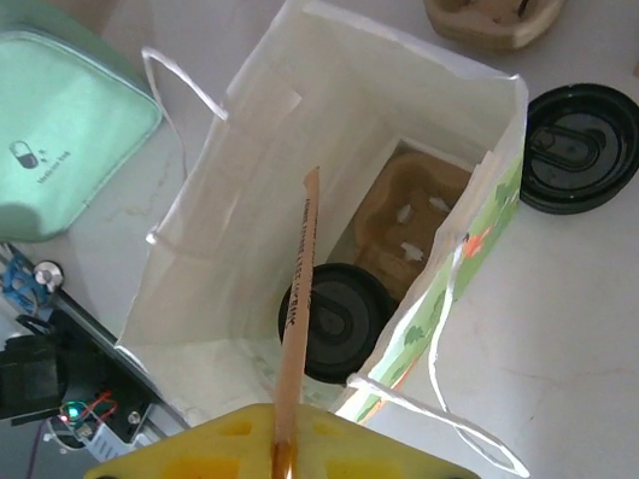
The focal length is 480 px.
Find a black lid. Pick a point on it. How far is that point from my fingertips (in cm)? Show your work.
Where the fingertips would meet: pixel (283, 426), depth ~ 9.4 cm
Black lid: pixel (587, 133), depth ~ 35.0 cm
Forward = object depth - fingertip depth = 35.0 - 9.4 = 25.6 cm
Right of the fingertips ~ 23.1 cm
Down from the fingertips ~ -12.6 cm
Straight-line distance = sqrt(forward**2 + right**2 + down**2) = sqrt(25.6**2 + 23.1**2 + (-12.6)**2) = 36.7 cm
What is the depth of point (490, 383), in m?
0.41
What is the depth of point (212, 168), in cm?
25.0
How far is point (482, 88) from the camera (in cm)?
21.0
